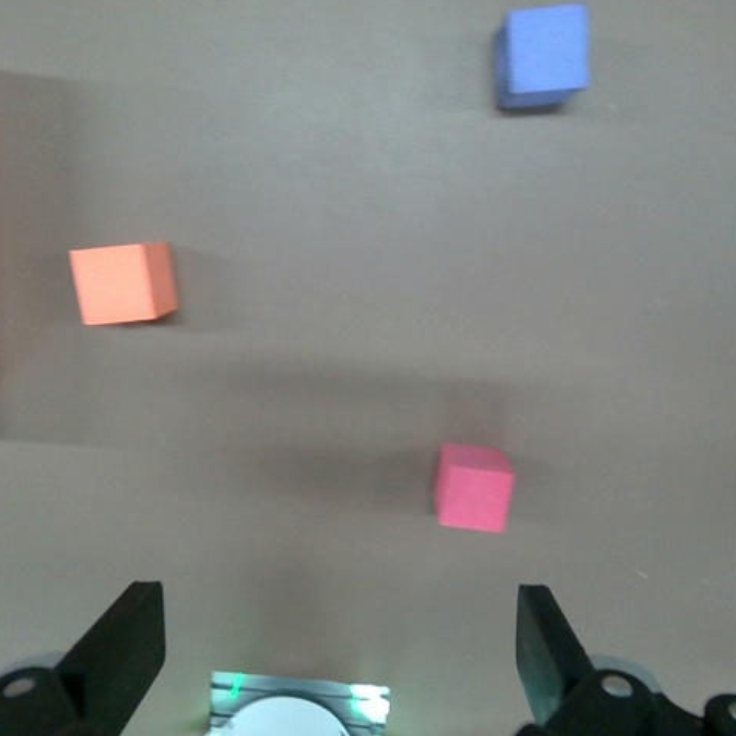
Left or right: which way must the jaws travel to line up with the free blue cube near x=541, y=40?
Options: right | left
right
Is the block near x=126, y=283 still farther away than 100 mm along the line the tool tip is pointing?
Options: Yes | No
Yes
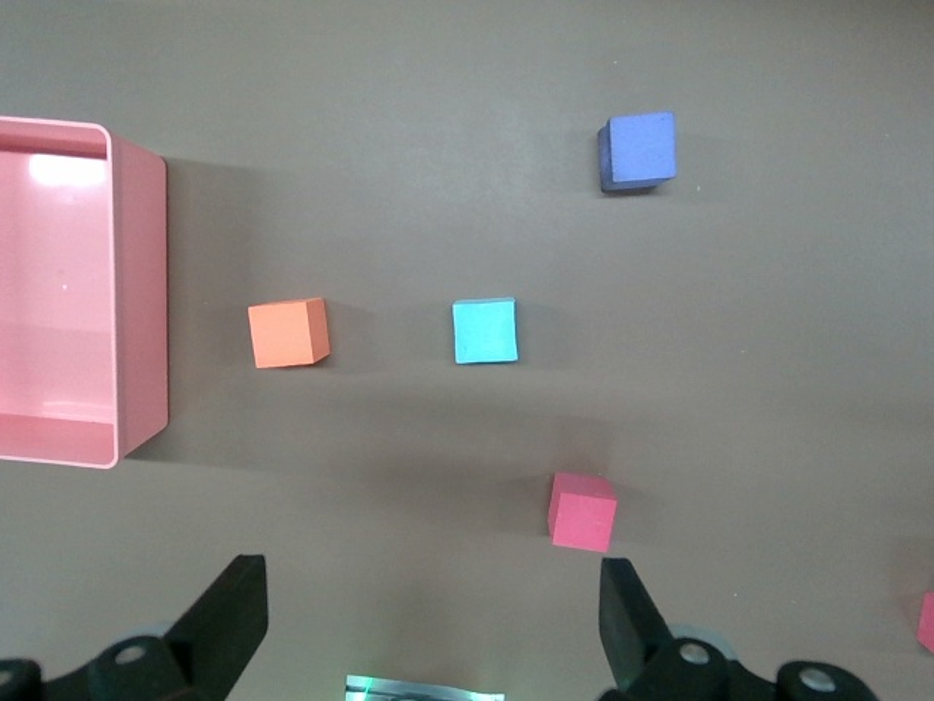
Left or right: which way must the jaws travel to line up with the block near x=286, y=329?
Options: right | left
left
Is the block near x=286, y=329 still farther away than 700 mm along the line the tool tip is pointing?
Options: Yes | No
No
